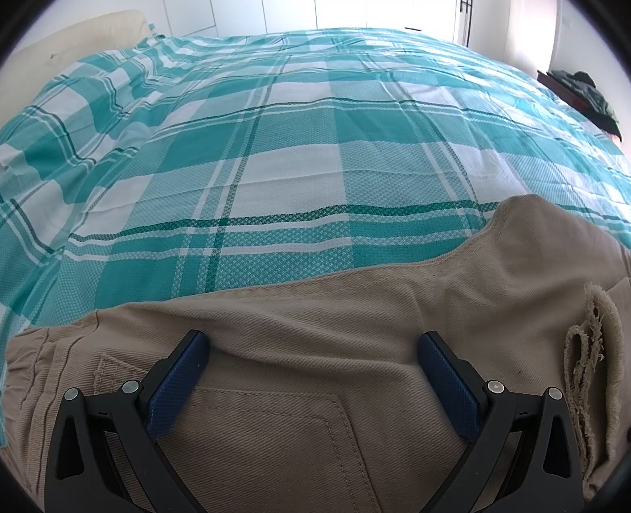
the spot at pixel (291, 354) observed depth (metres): 0.094
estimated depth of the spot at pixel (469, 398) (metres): 0.061
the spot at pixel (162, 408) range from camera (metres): 0.059
